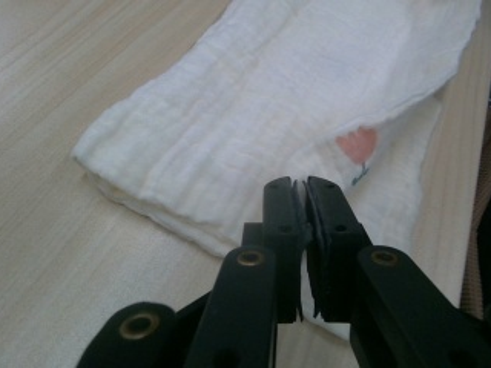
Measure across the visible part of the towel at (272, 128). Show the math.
Real size: about 17.5 cm
Endpoints: (88, 128), (431, 128)
Apparent size = 431 - 88 = 343 px
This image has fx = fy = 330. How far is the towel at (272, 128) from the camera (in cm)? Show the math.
Depth = focal length * real size / apparent size = 330 * 17.5 / 343 = 16.8 cm
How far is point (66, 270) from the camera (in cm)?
11.8
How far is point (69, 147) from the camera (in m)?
0.14
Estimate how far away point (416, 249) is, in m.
0.15
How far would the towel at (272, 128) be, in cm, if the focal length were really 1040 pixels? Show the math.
Depth = focal length * real size / apparent size = 1040 * 17.5 / 343 = 53.1 cm
